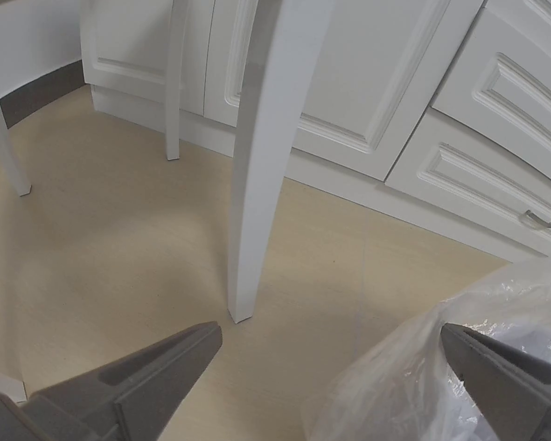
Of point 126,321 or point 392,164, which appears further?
point 392,164

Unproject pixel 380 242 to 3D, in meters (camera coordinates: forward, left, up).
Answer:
(0.460, -0.210, -0.047)

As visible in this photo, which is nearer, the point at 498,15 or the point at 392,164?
the point at 498,15

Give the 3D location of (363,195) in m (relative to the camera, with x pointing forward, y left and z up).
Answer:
(0.505, -0.192, 0.054)

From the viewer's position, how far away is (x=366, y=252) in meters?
0.438

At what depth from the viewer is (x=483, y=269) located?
44.9cm

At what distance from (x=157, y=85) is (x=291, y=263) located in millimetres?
463

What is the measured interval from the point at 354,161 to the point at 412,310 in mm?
300

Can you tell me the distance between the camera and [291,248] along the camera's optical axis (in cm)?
41.8

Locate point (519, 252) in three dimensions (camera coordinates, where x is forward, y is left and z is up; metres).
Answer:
(0.442, -0.650, -0.098)

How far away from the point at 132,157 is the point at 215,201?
22.9 cm

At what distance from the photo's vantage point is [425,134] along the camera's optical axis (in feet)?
1.167

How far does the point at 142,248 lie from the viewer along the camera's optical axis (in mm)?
365

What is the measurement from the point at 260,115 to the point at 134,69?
546 mm

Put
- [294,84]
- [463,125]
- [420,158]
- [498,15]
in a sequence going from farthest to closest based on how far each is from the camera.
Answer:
[420,158]
[463,125]
[498,15]
[294,84]

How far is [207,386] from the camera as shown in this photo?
0.849 feet

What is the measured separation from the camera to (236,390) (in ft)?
0.855

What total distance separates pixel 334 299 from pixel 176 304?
0.231m

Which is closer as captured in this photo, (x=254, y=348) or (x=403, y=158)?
(x=254, y=348)

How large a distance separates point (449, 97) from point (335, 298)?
0.375m

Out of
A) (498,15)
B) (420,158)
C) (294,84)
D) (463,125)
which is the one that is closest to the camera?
(294,84)

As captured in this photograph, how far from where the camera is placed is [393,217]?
51.8 centimetres

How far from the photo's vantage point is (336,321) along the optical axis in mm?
339
